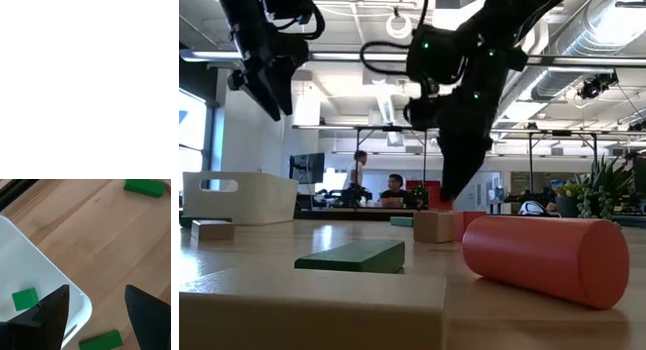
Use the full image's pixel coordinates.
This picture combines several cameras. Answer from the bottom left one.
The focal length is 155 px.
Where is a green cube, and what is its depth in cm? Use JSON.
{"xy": [24, 299], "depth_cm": 25.0}
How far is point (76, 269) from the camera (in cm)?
28.8
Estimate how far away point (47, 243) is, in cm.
29.0
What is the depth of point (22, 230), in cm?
28.9
